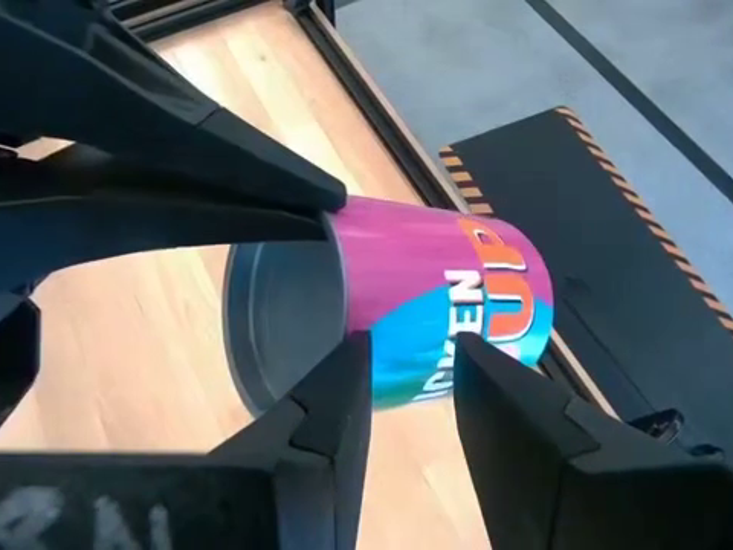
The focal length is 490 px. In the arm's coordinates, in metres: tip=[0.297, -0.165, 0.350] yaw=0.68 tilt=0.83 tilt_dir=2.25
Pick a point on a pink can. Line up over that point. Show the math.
Pink can: pixel (440, 291)
Going straight down, the gripper lands at: (408, 364)
Error right in the picture ≈ 0.009 m
Error up in the picture ≈ 0.019 m
Picture right, in the arm's axes = (cos(yaw), sin(yaw)) = (cos(0.68), sin(0.68)) = (0.778, 0.629)
Picture up, in the arm's axes = (-sin(yaw), cos(yaw)) = (-0.629, 0.778)
Move = error right × picture right + error up × picture up = 0.009 × (0.778, 0.629) + 0.019 × (-0.629, 0.778) = (-0.005, 0.020) m
Target = tip + move = (0.297, -0.165) + (-0.005, 0.020) = (0.292, -0.145) m
Distance to move = √((-0.005)² + 0.020²) = 0.021 m
Lined up before moving (within 0.02 m)? 0.021 ≥ 0.02, so no
